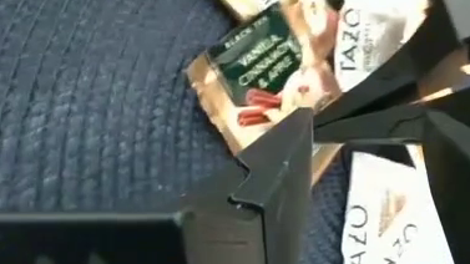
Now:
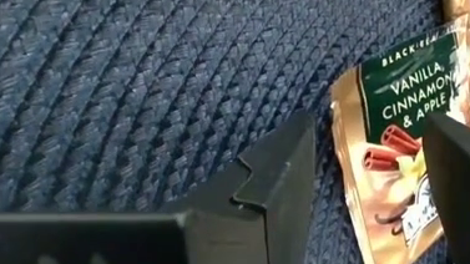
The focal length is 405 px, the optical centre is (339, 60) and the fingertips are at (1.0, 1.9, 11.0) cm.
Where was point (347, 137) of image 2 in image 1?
[217, 107]
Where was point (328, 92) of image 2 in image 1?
[181, 80]
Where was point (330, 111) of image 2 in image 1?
[193, 91]
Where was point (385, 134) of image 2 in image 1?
[249, 97]
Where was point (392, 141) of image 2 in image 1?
[256, 101]
